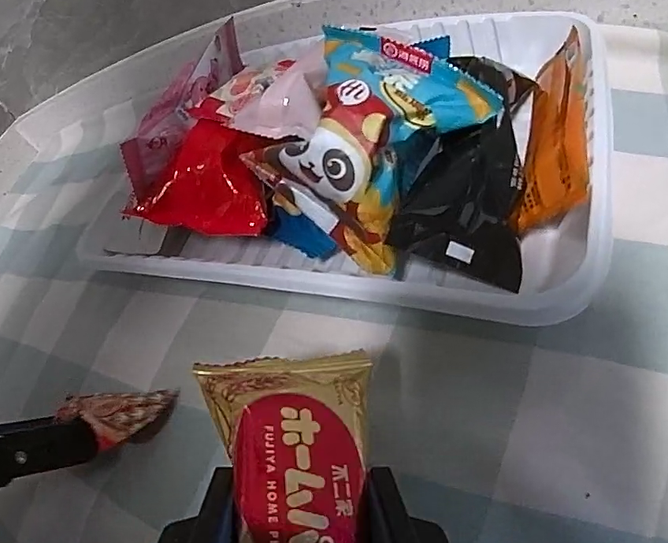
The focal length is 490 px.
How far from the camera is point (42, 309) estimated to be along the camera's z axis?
0.301 metres

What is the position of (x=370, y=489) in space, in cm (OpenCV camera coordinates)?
(0.9, 5.0, 10.3)

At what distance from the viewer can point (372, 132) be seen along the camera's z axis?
6.27 inches

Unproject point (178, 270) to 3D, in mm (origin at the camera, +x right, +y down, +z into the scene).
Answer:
(-69, -2, 207)

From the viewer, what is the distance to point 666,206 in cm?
16.4

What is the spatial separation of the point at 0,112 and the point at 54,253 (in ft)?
1.176

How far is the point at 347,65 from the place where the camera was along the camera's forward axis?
0.169 meters

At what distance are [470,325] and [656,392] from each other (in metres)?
0.071

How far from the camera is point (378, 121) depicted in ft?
0.522

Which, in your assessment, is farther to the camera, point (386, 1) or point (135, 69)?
point (135, 69)

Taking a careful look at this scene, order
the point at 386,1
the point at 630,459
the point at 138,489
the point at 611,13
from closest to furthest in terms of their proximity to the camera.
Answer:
the point at 630,459
the point at 138,489
the point at 611,13
the point at 386,1

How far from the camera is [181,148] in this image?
0.227 m

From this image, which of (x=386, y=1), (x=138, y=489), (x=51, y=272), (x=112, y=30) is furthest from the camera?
(x=112, y=30)

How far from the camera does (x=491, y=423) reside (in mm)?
143

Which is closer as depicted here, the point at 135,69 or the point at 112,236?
the point at 112,236

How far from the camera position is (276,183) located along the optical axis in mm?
196

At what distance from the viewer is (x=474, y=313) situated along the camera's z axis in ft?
0.461

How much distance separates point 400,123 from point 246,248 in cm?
9.9

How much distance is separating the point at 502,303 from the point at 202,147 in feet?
0.510

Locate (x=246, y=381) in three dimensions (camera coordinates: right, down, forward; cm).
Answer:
(-2.3, 2.9, 12.4)

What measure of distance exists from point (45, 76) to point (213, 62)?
0.354 meters

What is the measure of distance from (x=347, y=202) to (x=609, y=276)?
0.325ft

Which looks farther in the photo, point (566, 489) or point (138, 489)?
point (138, 489)
